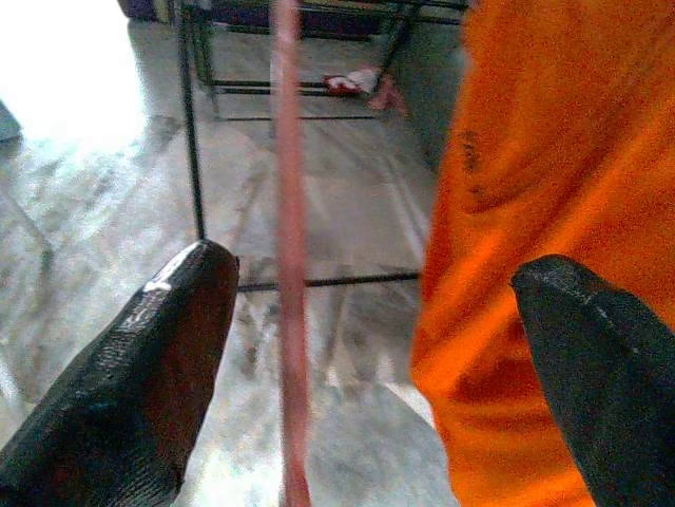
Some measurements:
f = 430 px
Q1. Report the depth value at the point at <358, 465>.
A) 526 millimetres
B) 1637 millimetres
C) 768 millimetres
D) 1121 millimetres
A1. C)

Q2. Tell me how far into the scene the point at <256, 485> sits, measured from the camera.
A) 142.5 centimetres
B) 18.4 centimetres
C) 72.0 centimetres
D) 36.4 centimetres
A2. C)

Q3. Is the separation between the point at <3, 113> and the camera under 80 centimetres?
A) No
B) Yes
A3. A)

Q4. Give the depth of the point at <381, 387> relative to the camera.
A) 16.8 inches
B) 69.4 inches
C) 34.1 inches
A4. C)

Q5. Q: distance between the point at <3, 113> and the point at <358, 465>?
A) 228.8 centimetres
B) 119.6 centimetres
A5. B)

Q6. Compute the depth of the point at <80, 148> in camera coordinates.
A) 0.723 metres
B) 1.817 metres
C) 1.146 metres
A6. C)

